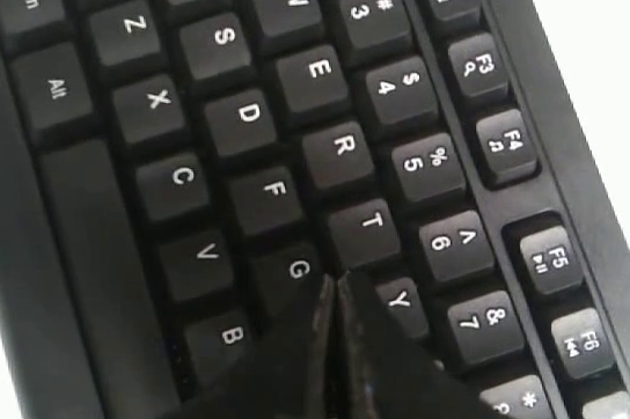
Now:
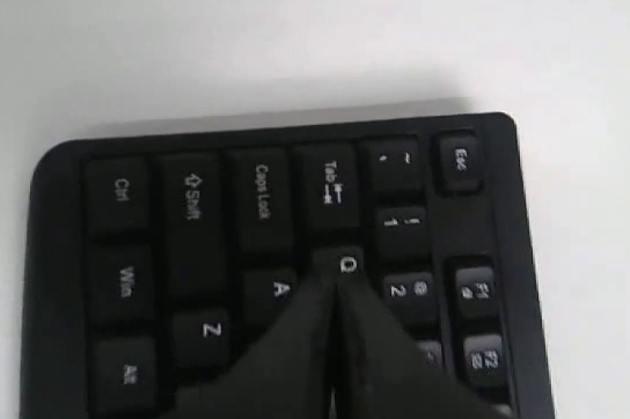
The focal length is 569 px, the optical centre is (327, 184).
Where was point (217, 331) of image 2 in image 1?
[139, 22]
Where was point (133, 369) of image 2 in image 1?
[60, 79]
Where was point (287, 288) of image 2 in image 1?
out of view
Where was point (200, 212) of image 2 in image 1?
out of view
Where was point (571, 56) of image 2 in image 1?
out of view
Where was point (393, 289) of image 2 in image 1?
out of view
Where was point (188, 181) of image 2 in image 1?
out of view
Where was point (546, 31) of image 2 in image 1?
out of view
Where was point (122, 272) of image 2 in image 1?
out of view
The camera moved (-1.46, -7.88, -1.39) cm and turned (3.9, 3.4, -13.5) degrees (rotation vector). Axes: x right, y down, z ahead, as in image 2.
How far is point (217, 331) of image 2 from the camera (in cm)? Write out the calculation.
Same point in image 1: (139, 22)
Lens distortion: small
With the camera's turn undone = (139, 22) rotated by (-3.9, -3.4, 13.5) degrees = (144, 17)
Disparity in y = 17 − 331 = -314 px
Pixels from centre = 17 − 184 = -167 px
Depth = (focal length × move down − pixels from centre × move ahead) / disparity = (569 × (-7.88) − (-167) × (-1.39)) / (-314) = (-4483.72 − 232.13) / (-314) = -4715.85 / (-314) = 15.0 cm
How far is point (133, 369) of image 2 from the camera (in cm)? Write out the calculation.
Same point in image 1: (60, 79)
Lens distortion: small
With the camera's turn undone = (60, 79) rotated by (-3.9, -3.4, 13.5) degrees = (50, 52)
Disparity in y = 52 − 369 = -317 px
Pixels from centre = 52 − 184 = -132 px
Depth = (focal length × move down − pixels from centre × move ahead) / disparity = (569 × (-7.88) − (-132) × (-1.39)) / (-317) = (-4483.72 − 183.48) / (-317) = -4667.2 / (-317) = 14.7 cm
